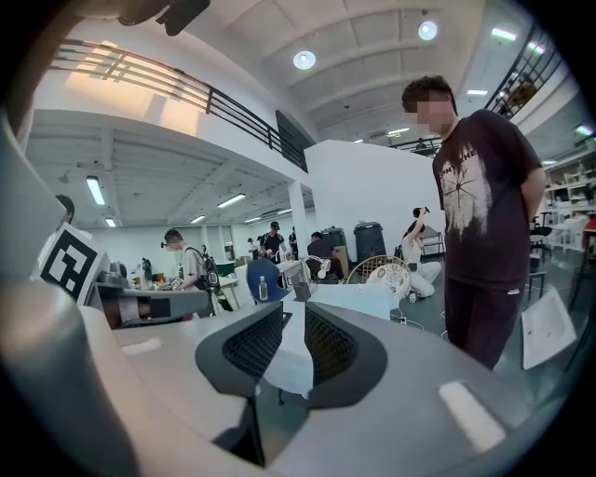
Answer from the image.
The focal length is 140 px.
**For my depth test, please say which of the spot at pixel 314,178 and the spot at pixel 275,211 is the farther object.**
spot at pixel 275,211

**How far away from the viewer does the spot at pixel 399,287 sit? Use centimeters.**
88

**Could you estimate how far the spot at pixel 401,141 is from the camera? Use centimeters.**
414

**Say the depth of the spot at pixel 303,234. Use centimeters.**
315

